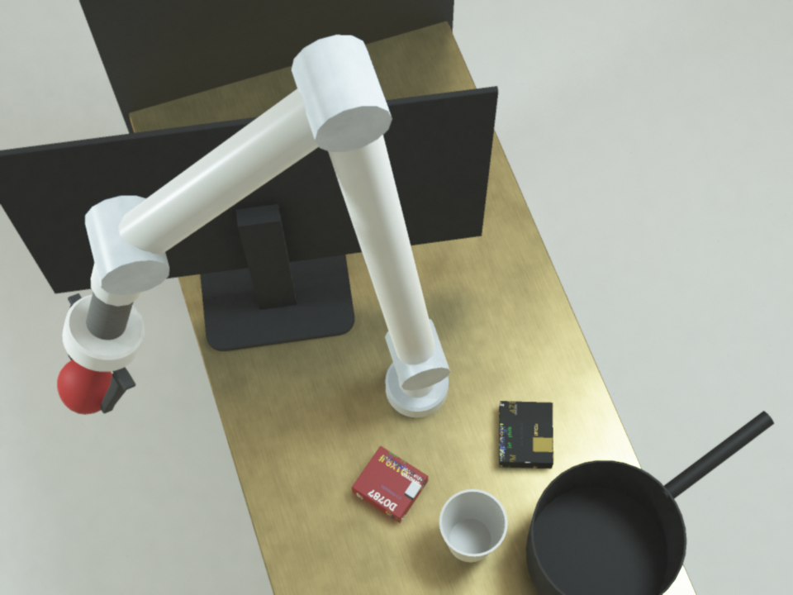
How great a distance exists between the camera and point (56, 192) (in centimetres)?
157.0

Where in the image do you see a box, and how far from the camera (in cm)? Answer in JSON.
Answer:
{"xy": [390, 484], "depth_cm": 178.0}

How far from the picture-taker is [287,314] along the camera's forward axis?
1905 mm

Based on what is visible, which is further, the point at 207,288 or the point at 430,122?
the point at 207,288

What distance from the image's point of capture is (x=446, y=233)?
5.995ft

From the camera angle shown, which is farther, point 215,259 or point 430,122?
point 215,259

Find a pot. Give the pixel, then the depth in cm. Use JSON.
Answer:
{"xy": [617, 525], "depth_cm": 177.9}

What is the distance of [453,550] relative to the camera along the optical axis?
1.700 metres

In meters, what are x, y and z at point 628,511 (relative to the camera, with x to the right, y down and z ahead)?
(0.320, 0.296, 1.787)

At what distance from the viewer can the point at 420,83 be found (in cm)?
207.8

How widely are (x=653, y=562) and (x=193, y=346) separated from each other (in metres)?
1.314

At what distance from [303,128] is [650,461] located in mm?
1734

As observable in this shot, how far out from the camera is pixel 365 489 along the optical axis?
5.830ft

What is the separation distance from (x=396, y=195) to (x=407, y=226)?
0.498 metres

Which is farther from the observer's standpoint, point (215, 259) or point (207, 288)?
point (207, 288)

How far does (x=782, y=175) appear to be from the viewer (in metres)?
2.939

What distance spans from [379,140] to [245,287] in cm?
78.5

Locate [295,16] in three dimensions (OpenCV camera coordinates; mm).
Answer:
(-155, -430, 1982)

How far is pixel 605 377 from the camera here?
9.005 ft
